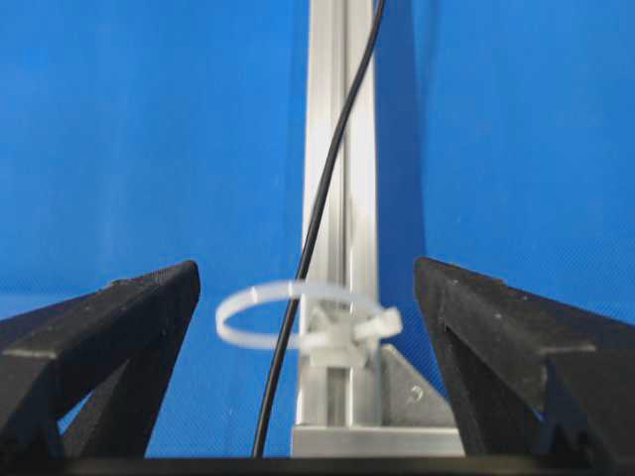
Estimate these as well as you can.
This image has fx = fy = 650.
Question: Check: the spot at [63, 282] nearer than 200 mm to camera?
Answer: no

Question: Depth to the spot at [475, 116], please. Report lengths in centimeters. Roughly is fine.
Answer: It's roughly 31 cm from the lens.

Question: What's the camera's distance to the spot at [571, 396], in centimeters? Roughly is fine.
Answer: Depth: 7 cm.

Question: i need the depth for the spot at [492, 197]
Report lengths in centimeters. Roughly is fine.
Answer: 29 cm or so.

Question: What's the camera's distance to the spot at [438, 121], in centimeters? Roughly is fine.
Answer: About 31 cm from the camera.

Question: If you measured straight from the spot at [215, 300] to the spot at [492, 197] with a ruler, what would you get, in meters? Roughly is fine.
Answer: Estimated: 0.13 m.

